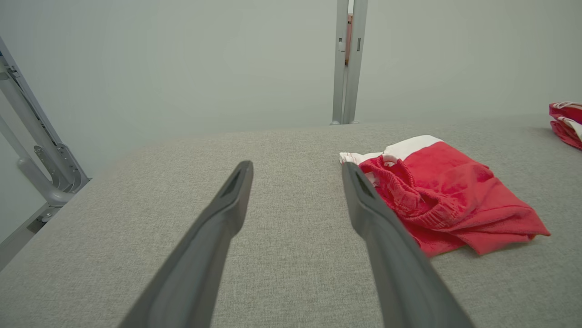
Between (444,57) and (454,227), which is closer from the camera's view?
(454,227)

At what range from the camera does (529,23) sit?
616 mm

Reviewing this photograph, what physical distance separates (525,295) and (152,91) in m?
0.89

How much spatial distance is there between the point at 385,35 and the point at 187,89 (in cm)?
61.7

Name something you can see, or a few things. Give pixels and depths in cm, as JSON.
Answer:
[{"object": "folded red garment", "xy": [448, 195], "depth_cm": 20.2}]

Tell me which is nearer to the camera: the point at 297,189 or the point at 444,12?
the point at 297,189

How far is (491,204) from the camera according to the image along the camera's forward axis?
20.8 centimetres

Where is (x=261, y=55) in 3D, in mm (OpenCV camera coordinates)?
(-85, -300, 656)

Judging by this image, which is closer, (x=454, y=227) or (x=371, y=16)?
(x=454, y=227)

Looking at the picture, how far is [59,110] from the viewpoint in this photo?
710 millimetres

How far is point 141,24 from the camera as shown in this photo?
598 mm

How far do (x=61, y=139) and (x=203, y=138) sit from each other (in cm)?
72.4

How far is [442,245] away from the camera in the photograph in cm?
20.2

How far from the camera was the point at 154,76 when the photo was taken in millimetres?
673

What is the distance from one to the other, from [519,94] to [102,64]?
1.37 metres

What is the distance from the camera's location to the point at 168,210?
27.7 cm

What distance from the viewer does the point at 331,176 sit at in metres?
0.31

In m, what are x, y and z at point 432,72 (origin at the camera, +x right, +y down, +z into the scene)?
(0.447, -0.267, 0.687)
